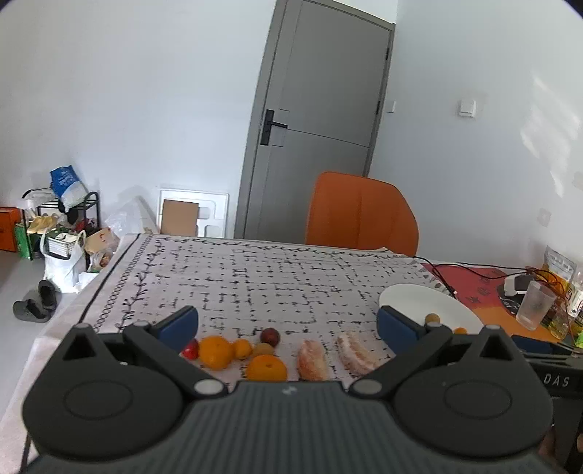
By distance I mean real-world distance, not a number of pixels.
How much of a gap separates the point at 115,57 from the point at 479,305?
2.210 m

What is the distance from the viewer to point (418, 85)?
130.4 cm

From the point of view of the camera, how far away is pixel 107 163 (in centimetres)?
148.4

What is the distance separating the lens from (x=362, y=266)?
0.580m

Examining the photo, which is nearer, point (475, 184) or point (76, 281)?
point (475, 184)

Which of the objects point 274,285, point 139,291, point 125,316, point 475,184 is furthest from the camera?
point 475,184

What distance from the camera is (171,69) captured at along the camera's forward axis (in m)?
1.340

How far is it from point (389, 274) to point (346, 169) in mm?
1434

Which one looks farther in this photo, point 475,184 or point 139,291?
point 475,184

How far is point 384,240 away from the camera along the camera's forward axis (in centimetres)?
97.7

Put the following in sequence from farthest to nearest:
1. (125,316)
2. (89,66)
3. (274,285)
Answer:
(89,66) > (274,285) > (125,316)

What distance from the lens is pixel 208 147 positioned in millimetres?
1611

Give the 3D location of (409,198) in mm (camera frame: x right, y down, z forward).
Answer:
(698, -258, 1445)

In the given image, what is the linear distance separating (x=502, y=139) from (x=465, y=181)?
0.925 ft

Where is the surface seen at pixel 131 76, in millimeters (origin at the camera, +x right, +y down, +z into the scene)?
(-1019, -1079, 1285)

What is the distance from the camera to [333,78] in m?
1.575

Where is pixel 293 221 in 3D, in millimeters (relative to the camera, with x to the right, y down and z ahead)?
(36, -159, 1929)

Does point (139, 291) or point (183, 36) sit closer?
point (139, 291)

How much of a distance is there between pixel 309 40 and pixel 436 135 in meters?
1.037

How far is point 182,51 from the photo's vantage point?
1.303 m

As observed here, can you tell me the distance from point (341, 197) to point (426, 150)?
0.783 meters

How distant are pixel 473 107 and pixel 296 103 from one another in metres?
1.098

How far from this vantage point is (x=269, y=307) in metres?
0.391
